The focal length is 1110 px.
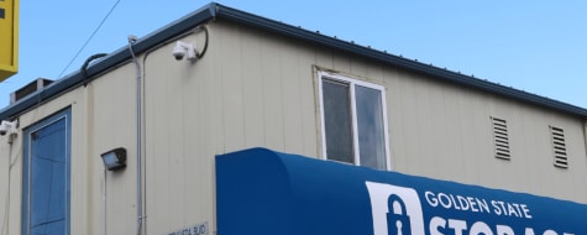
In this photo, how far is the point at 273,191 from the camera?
35.7 ft

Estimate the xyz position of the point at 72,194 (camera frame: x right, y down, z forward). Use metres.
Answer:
(-2.84, 0.99, 14.07)

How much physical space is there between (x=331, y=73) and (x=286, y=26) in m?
0.98

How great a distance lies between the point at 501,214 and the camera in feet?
42.9

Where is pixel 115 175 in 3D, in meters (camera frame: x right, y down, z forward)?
(-2.14, 0.69, 13.23)

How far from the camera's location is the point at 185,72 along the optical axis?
12324 millimetres

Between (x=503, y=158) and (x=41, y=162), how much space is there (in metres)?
6.40

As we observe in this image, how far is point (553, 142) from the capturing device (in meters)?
16.7

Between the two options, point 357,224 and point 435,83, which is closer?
point 357,224

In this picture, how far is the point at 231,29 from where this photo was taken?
1224cm

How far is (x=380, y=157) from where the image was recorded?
13.6 metres

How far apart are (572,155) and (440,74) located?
336 centimetres

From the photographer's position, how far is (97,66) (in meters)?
13.8

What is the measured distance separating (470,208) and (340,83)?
2179mm

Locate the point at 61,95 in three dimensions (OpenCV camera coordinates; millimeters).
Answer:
(-3121, -291, 14712)

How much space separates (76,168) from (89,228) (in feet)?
3.09

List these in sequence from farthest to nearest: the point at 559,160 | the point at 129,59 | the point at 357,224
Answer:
the point at 559,160, the point at 129,59, the point at 357,224

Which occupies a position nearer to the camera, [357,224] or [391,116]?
[357,224]

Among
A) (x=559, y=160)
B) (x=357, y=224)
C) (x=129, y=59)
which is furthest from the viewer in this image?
(x=559, y=160)

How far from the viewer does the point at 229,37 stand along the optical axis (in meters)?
12.2

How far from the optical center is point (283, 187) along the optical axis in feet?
35.4

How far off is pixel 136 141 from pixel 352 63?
2.84 meters
